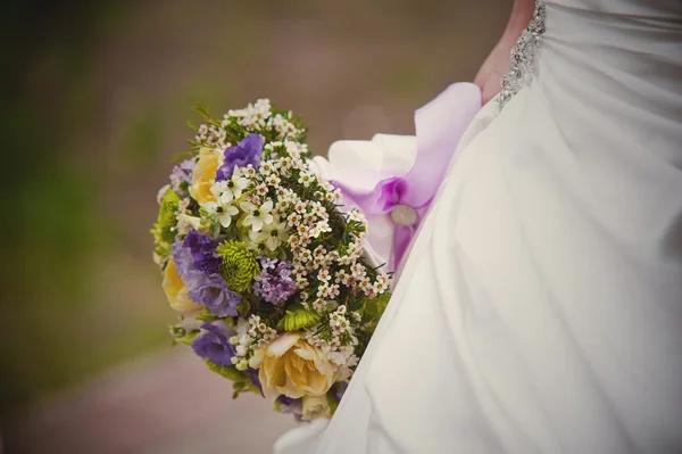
Physically, the yellow rose at (293, 369) is about 62 mm in length.
In real life, the purple flower at (204, 283) is about 67 mm long.
